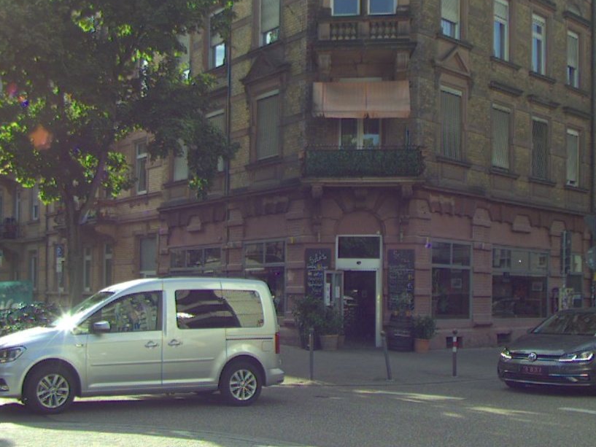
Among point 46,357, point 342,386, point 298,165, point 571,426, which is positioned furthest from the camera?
point 298,165

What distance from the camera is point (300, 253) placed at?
20.6 metres

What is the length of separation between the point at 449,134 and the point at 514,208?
13.4ft

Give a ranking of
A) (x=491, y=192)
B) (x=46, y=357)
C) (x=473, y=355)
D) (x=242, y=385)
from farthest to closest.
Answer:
1. (x=491, y=192)
2. (x=473, y=355)
3. (x=242, y=385)
4. (x=46, y=357)

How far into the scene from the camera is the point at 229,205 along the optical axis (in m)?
23.1

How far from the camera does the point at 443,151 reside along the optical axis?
21896 mm

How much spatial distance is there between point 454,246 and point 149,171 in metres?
11.7

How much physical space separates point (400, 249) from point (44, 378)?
43.2ft

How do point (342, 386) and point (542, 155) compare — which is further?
point (542, 155)

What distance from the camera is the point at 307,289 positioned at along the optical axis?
65.8 ft

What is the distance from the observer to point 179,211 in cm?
2549

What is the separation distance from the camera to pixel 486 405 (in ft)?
32.6

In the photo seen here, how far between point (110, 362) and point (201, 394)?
1725 mm

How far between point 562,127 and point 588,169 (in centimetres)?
202

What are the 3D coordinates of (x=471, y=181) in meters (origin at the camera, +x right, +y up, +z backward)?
(5.22, 1.17, -22.65)

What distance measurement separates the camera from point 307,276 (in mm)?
20442

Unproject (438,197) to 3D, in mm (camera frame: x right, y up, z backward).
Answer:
(3978, 668, -21348)

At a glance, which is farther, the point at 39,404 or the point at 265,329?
the point at 265,329

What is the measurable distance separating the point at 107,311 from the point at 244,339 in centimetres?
201

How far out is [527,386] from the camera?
1239cm

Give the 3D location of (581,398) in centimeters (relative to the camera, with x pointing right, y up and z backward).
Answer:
(415, -250, -1089)

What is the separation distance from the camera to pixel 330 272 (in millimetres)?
20259
